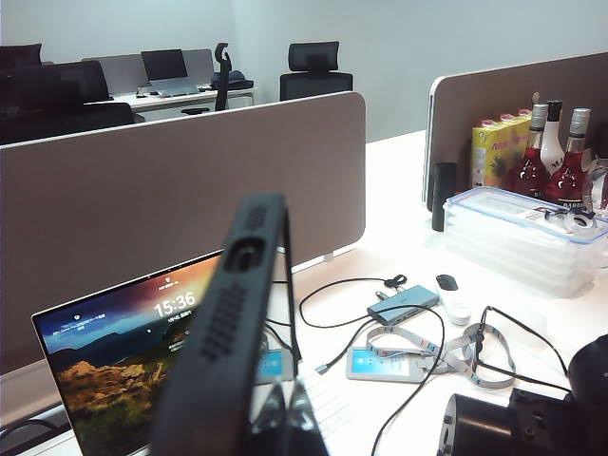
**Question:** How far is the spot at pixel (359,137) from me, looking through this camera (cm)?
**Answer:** Around 87.0 cm.

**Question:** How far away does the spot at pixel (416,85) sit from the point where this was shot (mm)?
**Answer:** Around 2788 mm.

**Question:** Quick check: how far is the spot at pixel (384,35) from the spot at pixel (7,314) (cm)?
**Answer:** Around 285.3 cm.

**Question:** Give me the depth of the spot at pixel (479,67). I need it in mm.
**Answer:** Around 2391 mm.

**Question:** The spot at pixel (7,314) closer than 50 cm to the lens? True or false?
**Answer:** False.

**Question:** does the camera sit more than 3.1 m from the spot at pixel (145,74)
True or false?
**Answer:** True.

